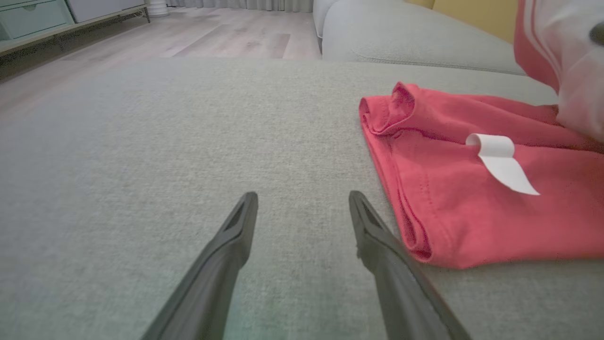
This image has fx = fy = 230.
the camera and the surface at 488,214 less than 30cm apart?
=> Yes.
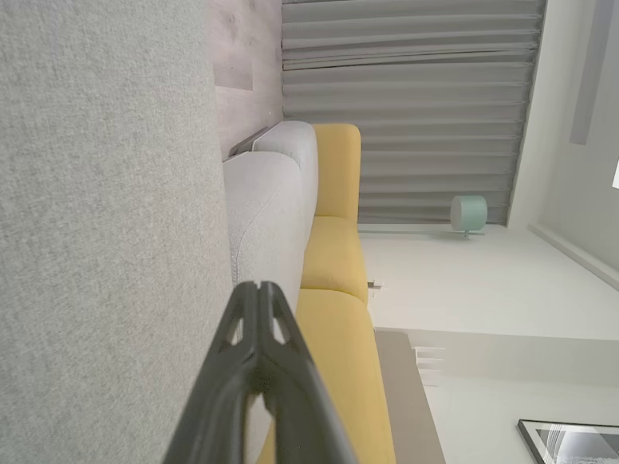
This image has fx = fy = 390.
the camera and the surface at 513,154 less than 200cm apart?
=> No.
